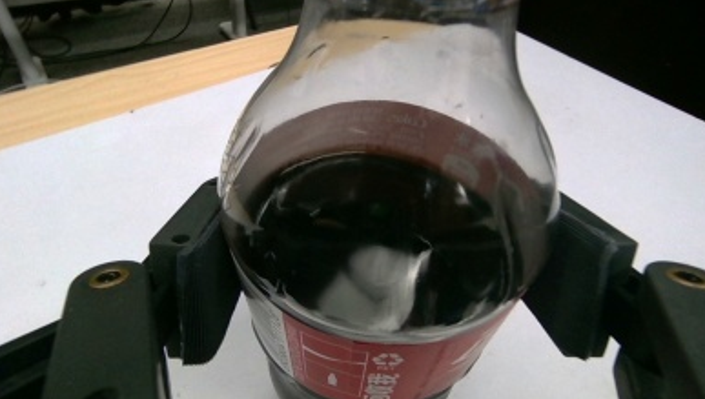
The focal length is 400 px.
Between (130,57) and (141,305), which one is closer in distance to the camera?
(141,305)

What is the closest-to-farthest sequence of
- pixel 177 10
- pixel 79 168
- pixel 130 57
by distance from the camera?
pixel 79 168 → pixel 130 57 → pixel 177 10

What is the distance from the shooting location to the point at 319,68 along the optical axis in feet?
0.216

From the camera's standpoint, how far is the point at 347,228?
2.68 inches

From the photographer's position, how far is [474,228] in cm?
6.8

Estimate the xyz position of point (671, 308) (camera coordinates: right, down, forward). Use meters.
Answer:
(0.049, 0.017, 0.061)

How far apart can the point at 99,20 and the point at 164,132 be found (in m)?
1.720

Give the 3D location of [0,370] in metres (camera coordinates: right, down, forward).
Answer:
(-0.056, 0.028, 0.062)

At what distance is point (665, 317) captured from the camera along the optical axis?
61 millimetres

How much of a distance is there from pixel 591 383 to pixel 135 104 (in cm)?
33.7

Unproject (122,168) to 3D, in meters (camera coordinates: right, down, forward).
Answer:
(-0.136, -0.018, 0.230)

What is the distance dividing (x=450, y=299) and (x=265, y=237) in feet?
0.114

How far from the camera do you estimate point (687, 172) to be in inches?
11.86

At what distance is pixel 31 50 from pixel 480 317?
1818 millimetres

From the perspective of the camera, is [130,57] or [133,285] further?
[130,57]

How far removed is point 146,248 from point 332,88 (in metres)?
0.170

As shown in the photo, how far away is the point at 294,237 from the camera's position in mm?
70

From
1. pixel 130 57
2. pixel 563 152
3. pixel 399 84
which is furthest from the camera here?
pixel 130 57

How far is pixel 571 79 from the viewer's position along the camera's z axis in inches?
14.97

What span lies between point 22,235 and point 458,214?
0.725 feet

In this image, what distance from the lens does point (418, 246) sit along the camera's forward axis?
2.62 inches

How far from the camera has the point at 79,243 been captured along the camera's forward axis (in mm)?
193

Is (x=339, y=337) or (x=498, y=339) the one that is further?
(x=498, y=339)
